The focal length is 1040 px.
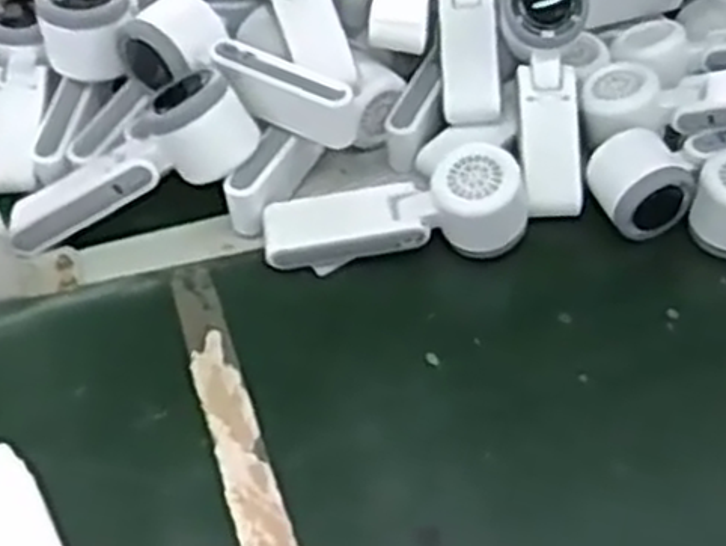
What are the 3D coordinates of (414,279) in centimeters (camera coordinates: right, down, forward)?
(3.4, 0.4, 67.0)

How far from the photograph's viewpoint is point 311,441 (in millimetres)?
598

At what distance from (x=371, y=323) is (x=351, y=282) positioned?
36 millimetres

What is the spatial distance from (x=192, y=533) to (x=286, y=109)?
27.6 centimetres

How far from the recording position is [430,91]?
0.725 meters

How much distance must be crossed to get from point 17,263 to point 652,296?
0.401 meters

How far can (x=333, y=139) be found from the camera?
2.271ft

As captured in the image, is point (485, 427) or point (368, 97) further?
point (368, 97)

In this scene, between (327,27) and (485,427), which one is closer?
(485,427)

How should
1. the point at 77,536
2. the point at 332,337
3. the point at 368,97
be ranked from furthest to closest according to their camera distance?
1. the point at 368,97
2. the point at 332,337
3. the point at 77,536

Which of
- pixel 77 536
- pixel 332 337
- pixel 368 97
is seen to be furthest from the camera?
pixel 368 97

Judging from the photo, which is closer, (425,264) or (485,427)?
(485,427)

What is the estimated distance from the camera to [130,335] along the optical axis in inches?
25.23

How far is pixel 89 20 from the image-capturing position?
0.723m

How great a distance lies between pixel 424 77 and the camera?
2.396 feet

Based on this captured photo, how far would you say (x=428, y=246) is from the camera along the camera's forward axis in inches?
27.13

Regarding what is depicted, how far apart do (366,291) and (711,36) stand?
0.313 meters

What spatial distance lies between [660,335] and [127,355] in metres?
0.325

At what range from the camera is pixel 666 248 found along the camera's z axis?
2.249ft

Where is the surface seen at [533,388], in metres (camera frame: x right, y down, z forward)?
(0.103, 0.069, 0.614)

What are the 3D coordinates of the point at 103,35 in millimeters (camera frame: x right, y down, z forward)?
(-168, -155, 721)

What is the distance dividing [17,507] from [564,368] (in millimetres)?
310

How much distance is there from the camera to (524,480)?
0.576 meters
